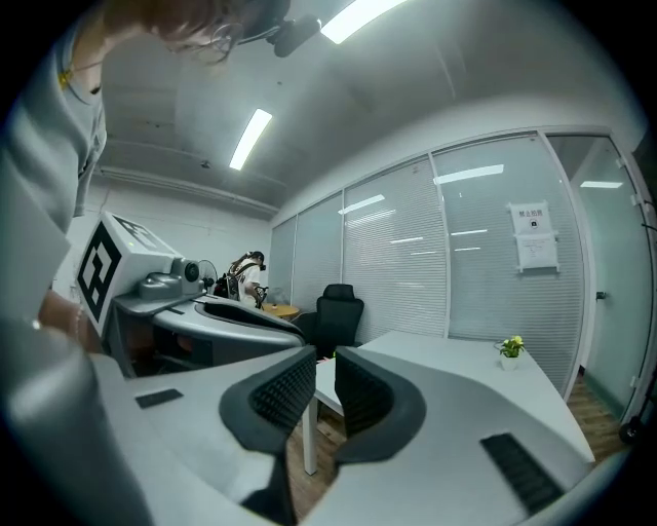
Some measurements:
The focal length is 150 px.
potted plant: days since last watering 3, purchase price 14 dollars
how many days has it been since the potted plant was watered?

3 days

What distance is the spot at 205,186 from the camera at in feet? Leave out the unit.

6.7

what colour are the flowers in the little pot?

yellow

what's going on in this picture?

it's a fisheye view of an office with white desks, a glass partition with blinds, a person leaning in close at the left, and black gripper fingers at the bottom.

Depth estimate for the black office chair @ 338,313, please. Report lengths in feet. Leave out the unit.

4.9

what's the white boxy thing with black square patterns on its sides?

it's a white cube with black marker patterns on it, like the ones used for tracking.

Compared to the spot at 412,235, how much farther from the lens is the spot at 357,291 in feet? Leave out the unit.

1.1

